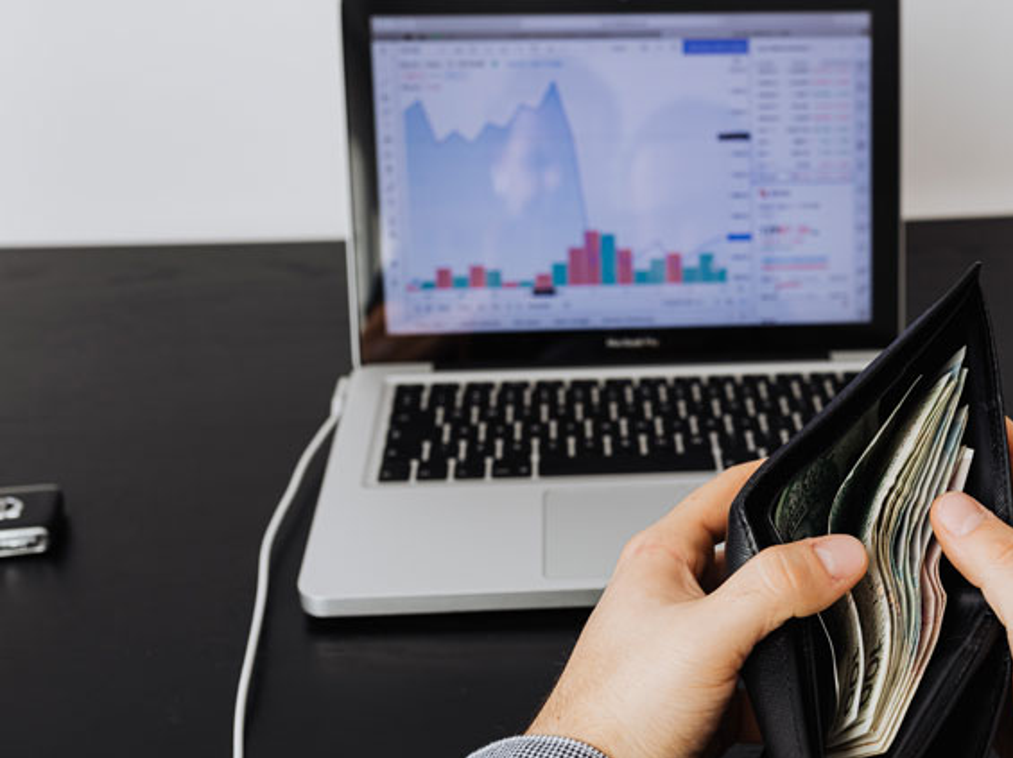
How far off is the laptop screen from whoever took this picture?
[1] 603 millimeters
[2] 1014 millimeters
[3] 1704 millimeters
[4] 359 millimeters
[2] 1014 millimeters
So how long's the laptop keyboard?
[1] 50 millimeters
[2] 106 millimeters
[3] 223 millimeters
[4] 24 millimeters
[3] 223 millimeters
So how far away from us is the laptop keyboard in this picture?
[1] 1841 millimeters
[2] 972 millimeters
[2] 972 millimeters
